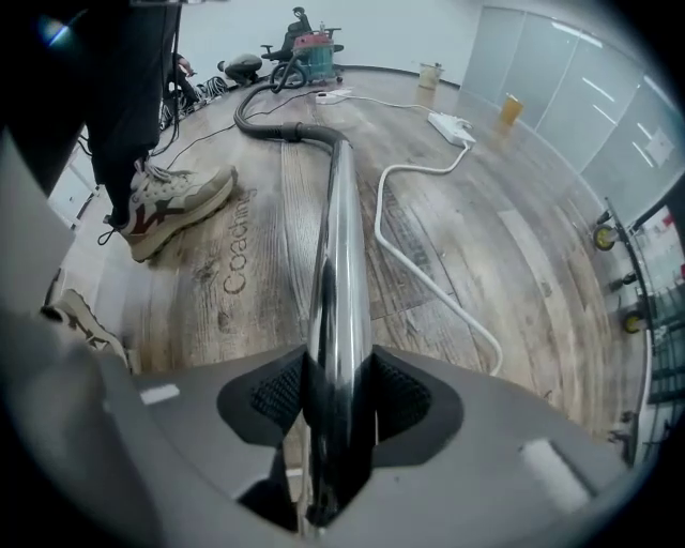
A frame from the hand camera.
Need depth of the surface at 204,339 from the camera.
15.9 cm
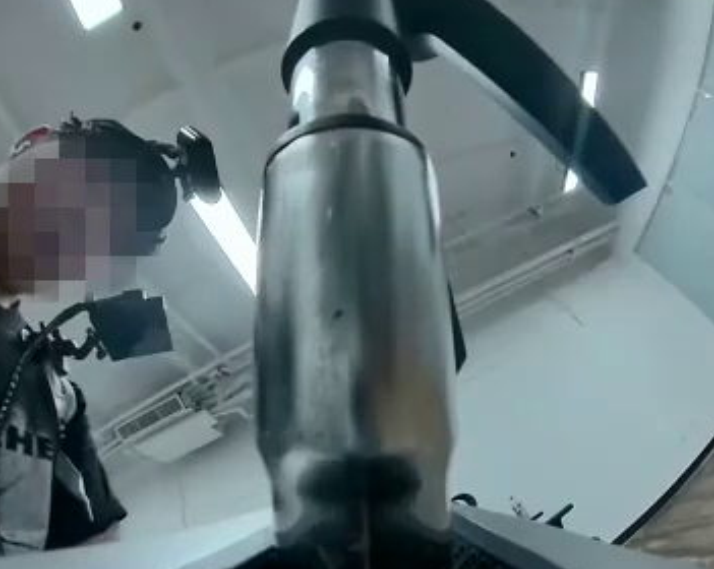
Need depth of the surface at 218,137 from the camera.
219.5 cm
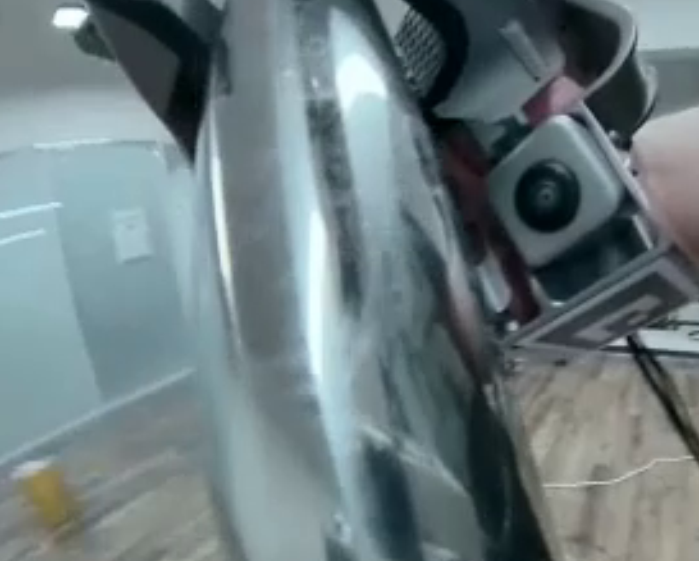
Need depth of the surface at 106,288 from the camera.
338.0 cm
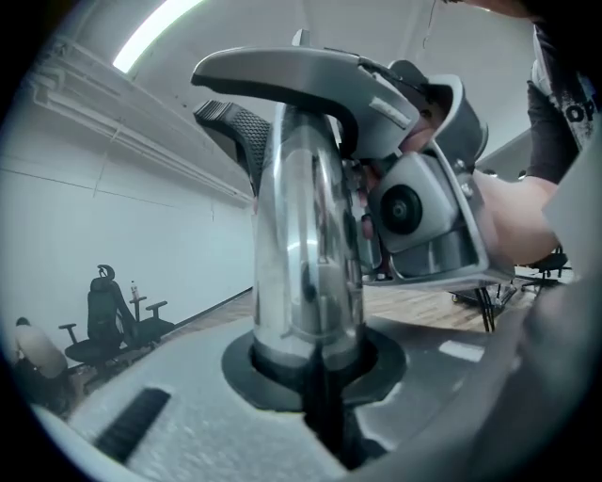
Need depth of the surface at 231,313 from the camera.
234.0 cm
